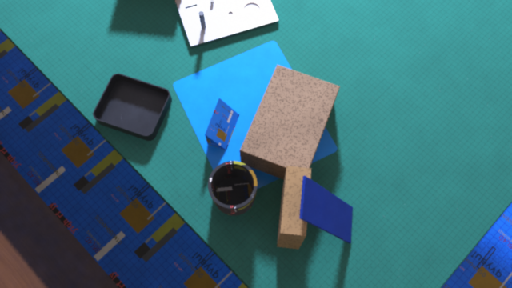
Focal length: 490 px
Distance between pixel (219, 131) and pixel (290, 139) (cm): 13
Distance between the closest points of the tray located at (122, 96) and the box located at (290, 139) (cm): 16
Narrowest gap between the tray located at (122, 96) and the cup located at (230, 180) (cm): 14
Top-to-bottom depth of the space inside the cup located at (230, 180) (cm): 6
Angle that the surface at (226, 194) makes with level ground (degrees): 0
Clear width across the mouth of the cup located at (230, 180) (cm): 7
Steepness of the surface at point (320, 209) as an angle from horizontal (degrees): 58
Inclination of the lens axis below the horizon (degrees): 70
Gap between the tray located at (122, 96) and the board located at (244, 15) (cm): 10
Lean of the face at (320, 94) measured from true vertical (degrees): 90
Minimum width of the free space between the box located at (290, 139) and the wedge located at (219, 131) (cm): 3
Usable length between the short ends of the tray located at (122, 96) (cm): 11
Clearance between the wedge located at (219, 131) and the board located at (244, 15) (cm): 14
